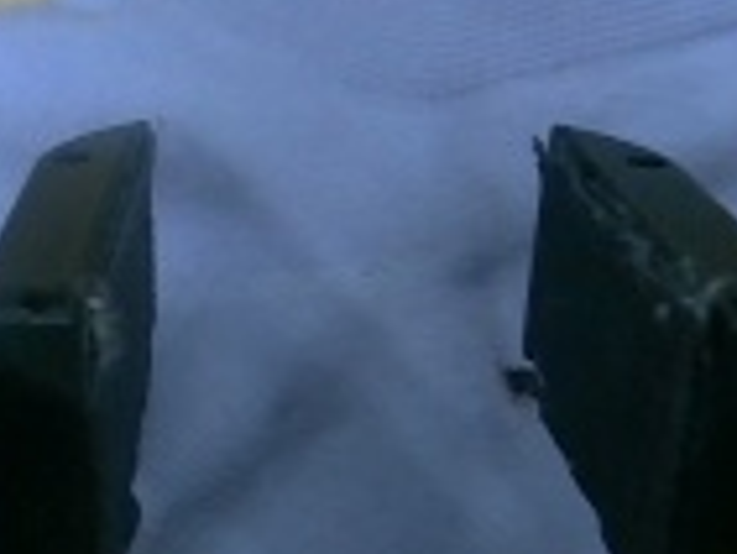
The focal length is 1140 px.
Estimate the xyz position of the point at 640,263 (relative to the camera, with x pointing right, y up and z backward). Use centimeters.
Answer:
(1.8, 0.1, -8.0)

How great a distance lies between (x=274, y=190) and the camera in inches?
4.10

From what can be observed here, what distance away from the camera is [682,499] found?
74 mm

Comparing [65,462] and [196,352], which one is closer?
[65,462]

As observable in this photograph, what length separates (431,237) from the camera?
0.105 m

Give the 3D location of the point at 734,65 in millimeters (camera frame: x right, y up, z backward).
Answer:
(35, 21, -114)

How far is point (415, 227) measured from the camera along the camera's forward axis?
105 mm

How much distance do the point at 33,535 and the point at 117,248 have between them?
0.82 inches

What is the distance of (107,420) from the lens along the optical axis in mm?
74

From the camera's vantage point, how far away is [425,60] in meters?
0.109

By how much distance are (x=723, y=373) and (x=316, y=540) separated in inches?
2.20

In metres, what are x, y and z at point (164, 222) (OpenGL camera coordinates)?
(-0.019, 0.005, -0.103)

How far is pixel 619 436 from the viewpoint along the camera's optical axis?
0.082 meters

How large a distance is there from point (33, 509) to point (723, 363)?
43mm

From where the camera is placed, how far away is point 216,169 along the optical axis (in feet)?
0.341

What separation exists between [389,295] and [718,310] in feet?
0.123

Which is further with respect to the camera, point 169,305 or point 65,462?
point 169,305

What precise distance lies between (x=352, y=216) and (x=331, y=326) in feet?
0.033

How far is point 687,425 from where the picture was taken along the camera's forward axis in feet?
0.241

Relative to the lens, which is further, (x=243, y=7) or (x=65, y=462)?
(x=243, y=7)

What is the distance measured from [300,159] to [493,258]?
0.020 metres
